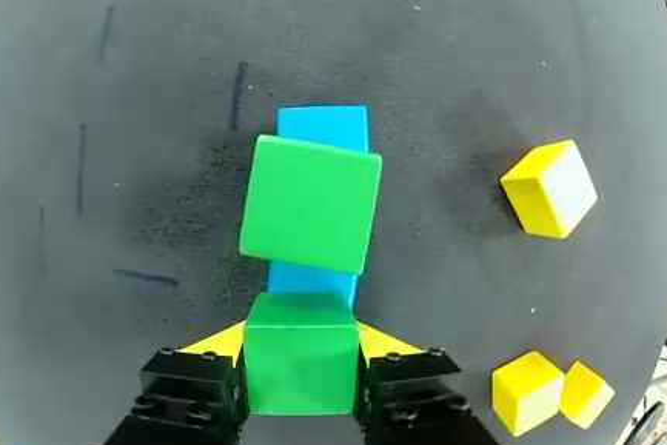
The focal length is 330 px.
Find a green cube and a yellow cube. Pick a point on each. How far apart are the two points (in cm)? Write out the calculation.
Green cube: pixel (310, 204), depth ≈ 7.5 cm
Yellow cube: pixel (550, 188), depth ≈ 9.9 cm
Gap in the image plane ≈ 9.5 cm
Depth gap = 9.9 - 7.5 = 2.4 cm
Total distance = √(gap in the image plane² + depth gap²) = √(9.5² + 2.4²) = 9.8 cm
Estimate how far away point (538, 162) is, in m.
0.110
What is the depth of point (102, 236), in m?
0.141
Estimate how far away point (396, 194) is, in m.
0.133
